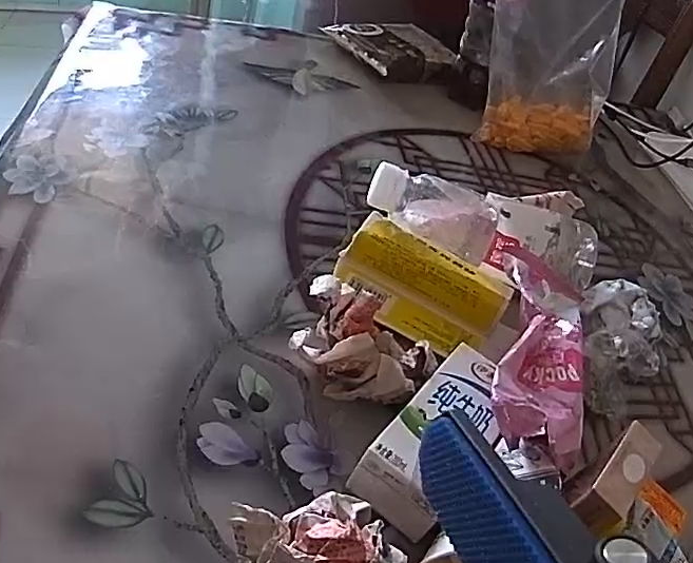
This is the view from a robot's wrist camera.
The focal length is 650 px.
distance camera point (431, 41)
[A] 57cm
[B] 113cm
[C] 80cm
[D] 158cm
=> C
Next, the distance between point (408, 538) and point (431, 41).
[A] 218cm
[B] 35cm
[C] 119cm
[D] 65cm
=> D
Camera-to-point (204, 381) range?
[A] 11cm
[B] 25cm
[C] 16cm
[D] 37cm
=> D
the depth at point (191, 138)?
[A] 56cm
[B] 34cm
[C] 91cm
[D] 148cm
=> A
